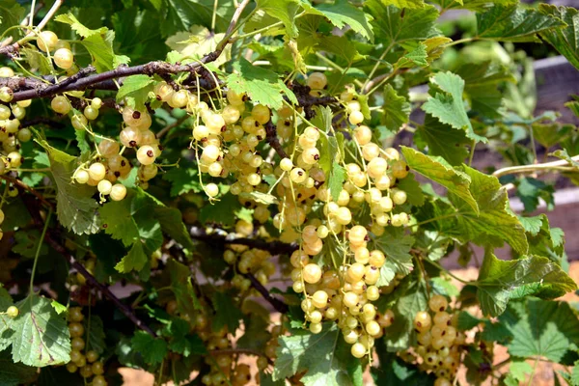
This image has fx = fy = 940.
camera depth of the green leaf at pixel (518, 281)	56.1 cm
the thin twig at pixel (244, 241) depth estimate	66.2 cm
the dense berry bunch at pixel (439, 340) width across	3.1 cm
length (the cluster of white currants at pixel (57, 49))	2.5 cm
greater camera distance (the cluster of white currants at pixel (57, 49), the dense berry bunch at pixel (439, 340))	The dense berry bunch
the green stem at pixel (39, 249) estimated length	5.3 cm
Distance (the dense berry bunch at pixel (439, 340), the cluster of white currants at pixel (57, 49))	30.1 cm
